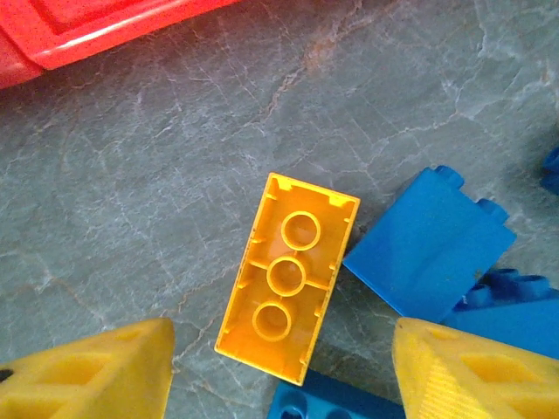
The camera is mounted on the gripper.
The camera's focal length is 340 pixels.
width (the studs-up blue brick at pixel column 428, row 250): 4 centimeters
